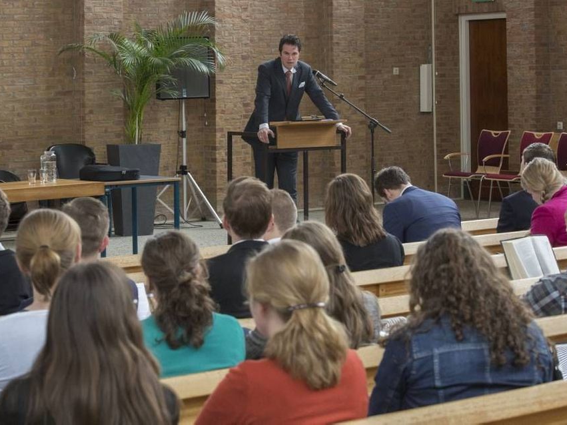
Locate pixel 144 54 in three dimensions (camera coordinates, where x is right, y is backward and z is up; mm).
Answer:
(-1557, -11641, 1778)

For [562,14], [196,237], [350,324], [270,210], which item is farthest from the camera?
[562,14]

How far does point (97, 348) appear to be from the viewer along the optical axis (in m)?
2.13

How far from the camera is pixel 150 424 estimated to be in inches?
85.6

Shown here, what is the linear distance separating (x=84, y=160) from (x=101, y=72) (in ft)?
3.70

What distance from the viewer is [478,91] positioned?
48.1 feet

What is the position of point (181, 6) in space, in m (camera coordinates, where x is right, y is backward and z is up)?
(-1.25, -12.72, 2.53)

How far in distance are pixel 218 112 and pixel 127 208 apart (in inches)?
76.5

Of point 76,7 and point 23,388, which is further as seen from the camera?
point 76,7

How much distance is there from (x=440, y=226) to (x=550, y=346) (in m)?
3.30

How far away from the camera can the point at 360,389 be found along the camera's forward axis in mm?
2555

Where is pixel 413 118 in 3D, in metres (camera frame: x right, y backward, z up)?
(1.84, -14.68, 1.33)

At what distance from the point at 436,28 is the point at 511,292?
12.1m

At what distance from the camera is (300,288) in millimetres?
2471

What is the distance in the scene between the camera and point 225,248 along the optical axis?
18.9 feet

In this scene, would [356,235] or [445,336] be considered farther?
[356,235]

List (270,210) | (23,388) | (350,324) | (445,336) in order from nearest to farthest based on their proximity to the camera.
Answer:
(23,388) → (445,336) → (350,324) → (270,210)

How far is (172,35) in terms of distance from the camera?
1186 centimetres

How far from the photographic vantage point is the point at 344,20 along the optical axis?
13720mm

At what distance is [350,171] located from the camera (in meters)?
14.0

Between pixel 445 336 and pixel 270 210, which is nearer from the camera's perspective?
pixel 445 336

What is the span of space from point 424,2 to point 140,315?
37.5 feet

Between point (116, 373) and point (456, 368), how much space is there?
39.5 inches
